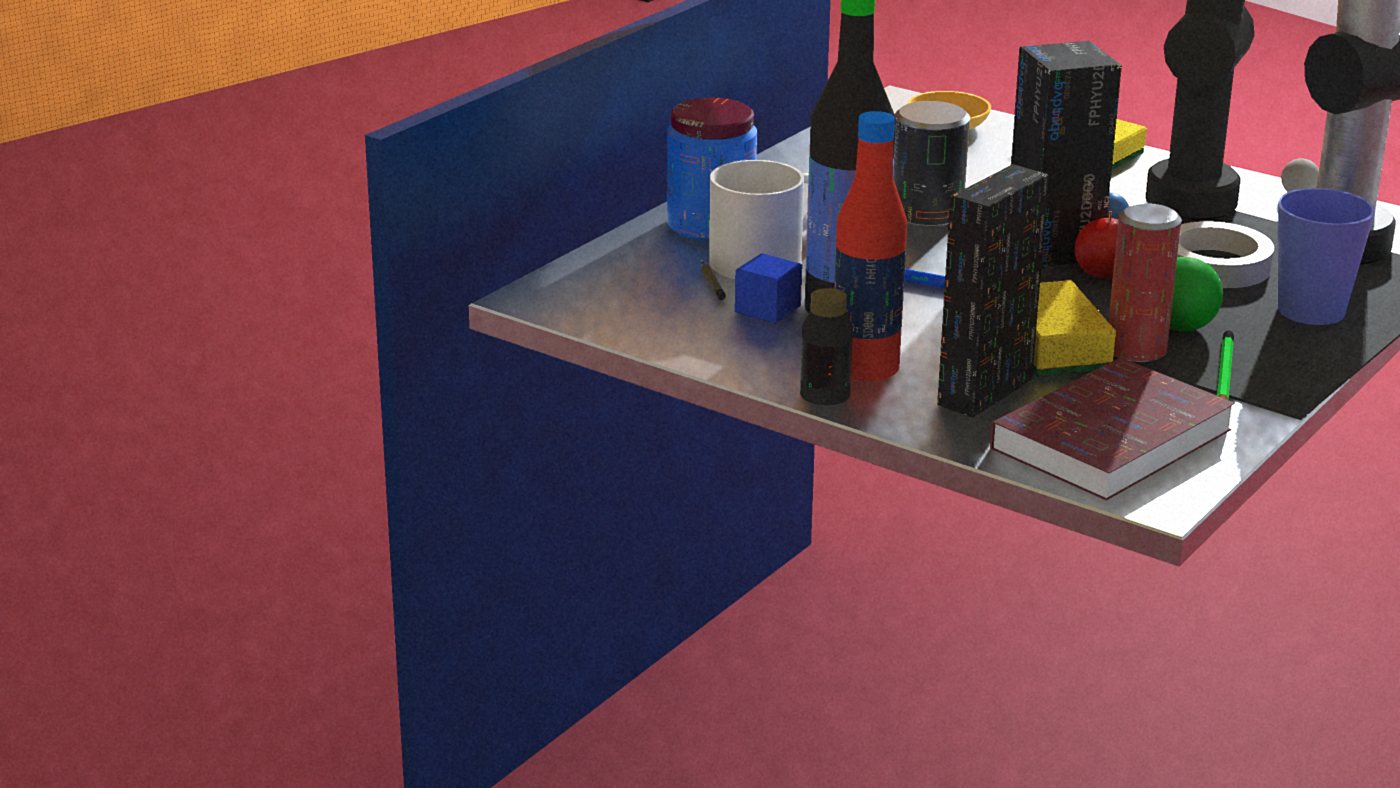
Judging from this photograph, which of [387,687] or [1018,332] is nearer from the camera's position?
[1018,332]

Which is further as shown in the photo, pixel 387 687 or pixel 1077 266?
pixel 387 687

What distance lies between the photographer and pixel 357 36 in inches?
187.77

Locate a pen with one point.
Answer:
[713, 281]

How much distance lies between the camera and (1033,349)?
2016 millimetres

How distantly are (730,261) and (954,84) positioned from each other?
2534mm

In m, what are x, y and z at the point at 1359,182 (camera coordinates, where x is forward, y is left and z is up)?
(2.231, -0.630, 0.202)

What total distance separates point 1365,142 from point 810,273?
0.551 m

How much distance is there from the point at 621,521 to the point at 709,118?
583 mm

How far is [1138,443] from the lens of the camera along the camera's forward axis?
1.877 meters

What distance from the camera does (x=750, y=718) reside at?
2707mm

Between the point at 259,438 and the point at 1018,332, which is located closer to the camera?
the point at 1018,332

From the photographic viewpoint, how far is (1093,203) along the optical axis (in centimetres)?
222.5

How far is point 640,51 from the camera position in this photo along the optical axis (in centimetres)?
243.5

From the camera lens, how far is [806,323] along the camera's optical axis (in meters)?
1.969

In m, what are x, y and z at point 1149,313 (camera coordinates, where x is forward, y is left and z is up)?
(2.029, -0.390, 0.070)

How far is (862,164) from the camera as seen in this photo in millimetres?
1958

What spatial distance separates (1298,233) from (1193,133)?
26.4 cm
